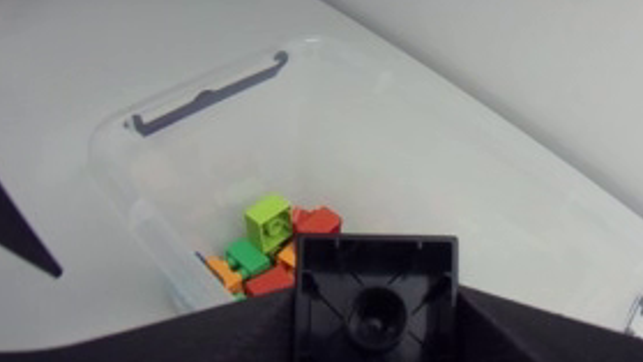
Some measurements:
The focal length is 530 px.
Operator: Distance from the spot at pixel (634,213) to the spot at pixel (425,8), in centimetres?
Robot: Roughly 37.4 cm in a straight line.
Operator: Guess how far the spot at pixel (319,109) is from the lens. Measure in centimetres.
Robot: Close to 38.3 cm.
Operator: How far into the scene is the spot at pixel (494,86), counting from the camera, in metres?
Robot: The spot at pixel (494,86) sits about 0.622 m away.
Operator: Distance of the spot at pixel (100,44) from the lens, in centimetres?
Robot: Estimated at 65.8 cm.
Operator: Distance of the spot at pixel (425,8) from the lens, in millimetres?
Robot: The camera is 656 mm from the spot at pixel (425,8).
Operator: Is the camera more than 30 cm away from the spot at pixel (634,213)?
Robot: yes
